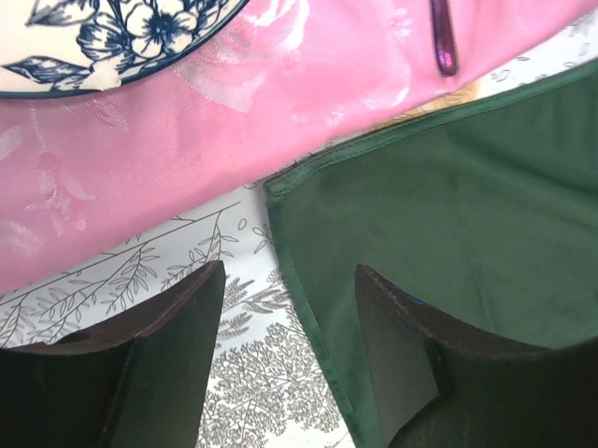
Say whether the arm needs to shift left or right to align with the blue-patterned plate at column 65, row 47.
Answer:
left
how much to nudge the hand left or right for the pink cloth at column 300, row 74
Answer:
right 0.5 centimetres
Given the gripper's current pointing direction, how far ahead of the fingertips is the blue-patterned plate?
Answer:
5.2 centimetres
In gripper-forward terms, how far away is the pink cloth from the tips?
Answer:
7.6 centimetres
